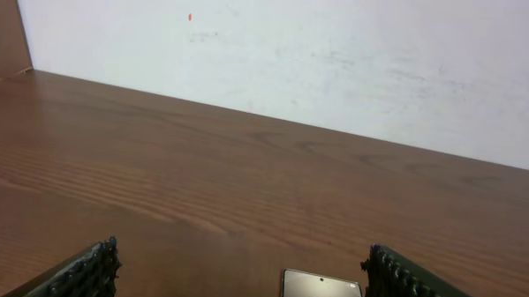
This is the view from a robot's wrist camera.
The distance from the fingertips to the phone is 203 millimetres.
